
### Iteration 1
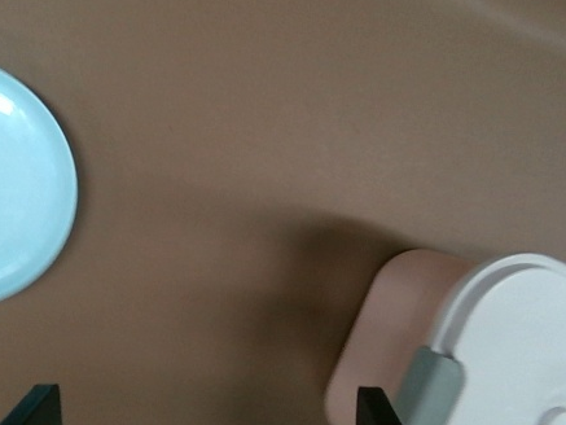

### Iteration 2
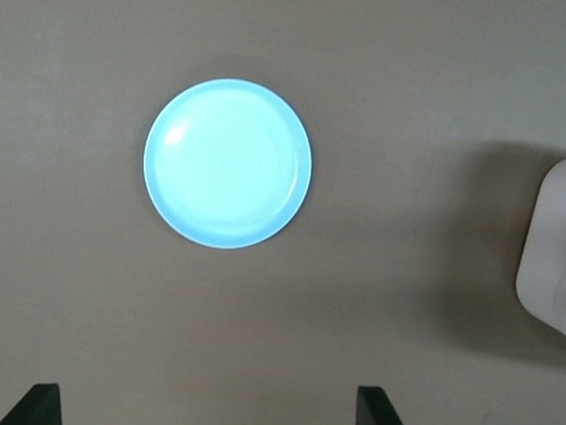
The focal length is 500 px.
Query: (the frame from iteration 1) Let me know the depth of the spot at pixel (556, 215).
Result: 54.7 centimetres
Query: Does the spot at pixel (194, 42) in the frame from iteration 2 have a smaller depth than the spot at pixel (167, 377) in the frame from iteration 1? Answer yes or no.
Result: No
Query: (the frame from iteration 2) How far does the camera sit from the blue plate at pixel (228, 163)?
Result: 57.0 centimetres
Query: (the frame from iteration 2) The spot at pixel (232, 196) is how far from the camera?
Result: 57.4 centimetres
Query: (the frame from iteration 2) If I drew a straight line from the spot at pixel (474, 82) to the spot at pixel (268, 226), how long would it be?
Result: 28.9 centimetres
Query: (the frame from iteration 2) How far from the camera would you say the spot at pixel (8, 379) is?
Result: 56.8 centimetres
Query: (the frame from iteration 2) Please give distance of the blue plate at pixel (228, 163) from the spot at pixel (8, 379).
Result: 36.8 centimetres
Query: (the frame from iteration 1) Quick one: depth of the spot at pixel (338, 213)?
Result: 46.7 centimetres
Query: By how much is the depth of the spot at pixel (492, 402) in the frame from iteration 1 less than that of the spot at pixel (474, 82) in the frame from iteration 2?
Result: 24.7 centimetres
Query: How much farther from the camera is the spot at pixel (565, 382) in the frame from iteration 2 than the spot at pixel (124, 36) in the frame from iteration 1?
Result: 26.4 centimetres
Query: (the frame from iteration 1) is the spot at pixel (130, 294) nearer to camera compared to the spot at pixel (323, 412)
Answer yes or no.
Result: Yes
